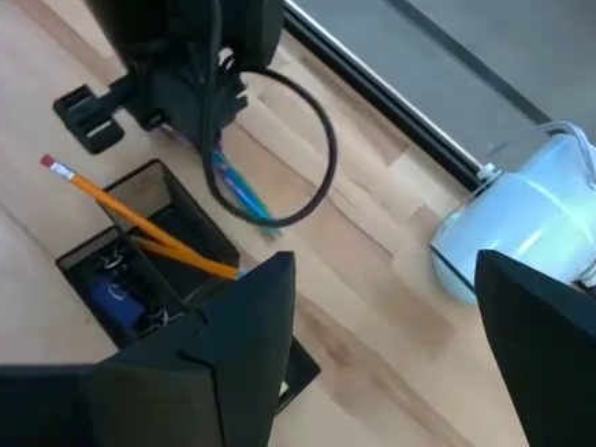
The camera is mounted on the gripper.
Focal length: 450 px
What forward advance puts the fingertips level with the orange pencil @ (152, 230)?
8.8in

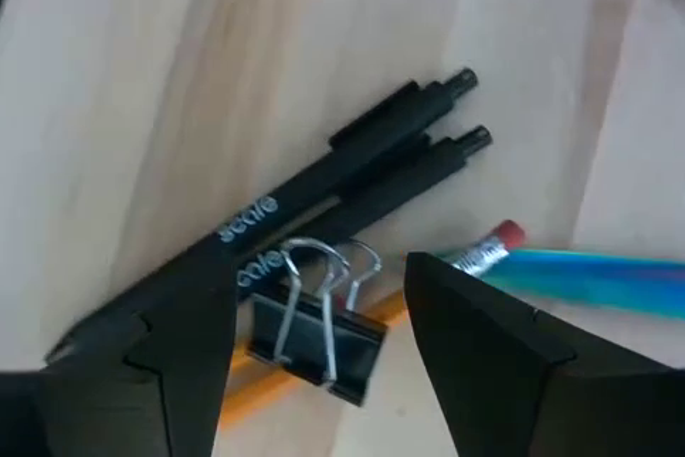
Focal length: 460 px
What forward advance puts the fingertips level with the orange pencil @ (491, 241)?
0.5in

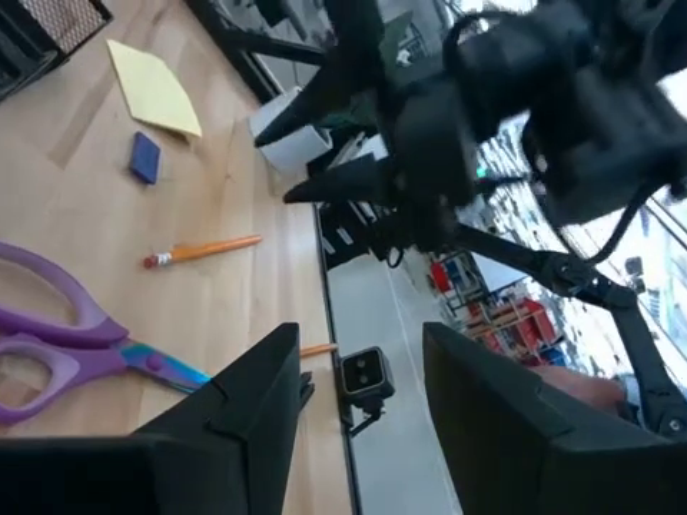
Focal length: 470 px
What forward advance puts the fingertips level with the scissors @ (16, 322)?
3.5in

